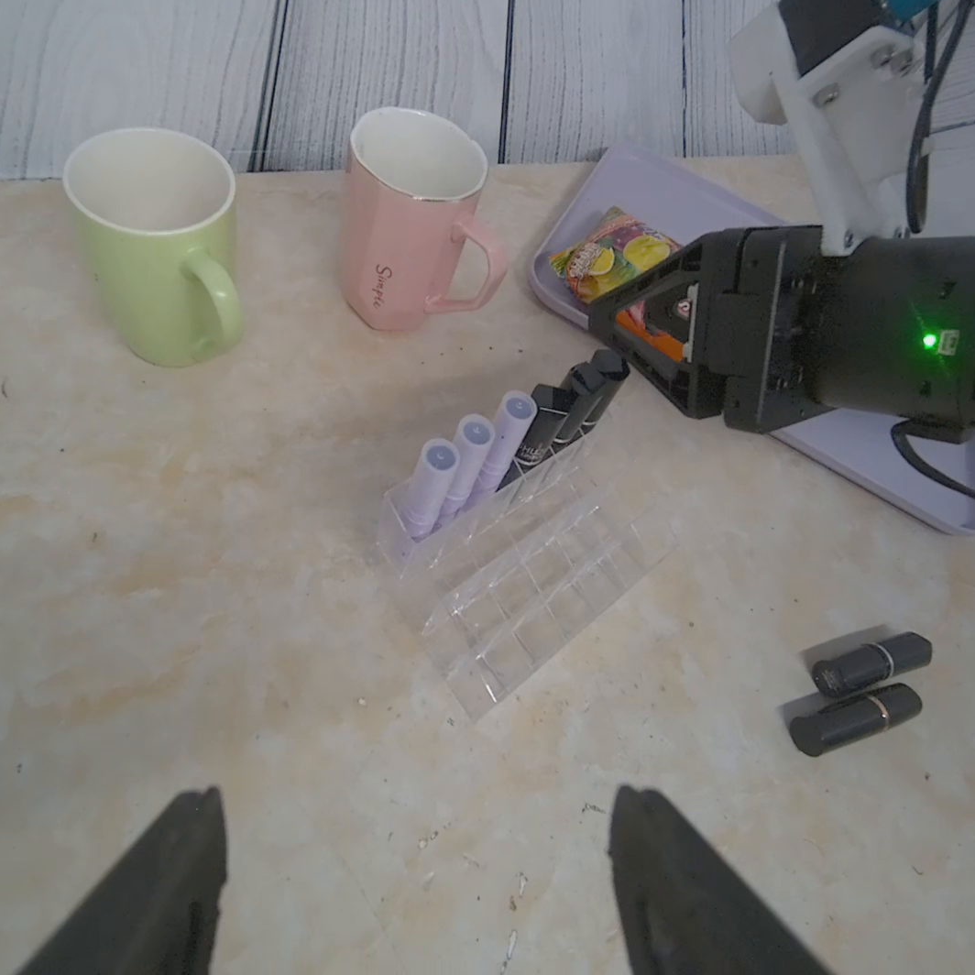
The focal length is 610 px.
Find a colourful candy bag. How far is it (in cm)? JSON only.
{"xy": [620, 247], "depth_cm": 47.0}
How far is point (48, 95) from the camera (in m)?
0.407
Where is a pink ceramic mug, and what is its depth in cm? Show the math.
Location: (419, 167)
Opposite edges: (344, 218), (476, 218)
Apparent size = 476 - 344 = 132 px
Physical size ≈ 7.8 cm
Depth = focal length * physical size / apparent size = 610 * 7.8 / 132 = 36.0 cm
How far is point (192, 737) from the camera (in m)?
0.271
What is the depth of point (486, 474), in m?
0.296
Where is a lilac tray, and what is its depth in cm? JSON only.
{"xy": [639, 182], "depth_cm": 58.3}
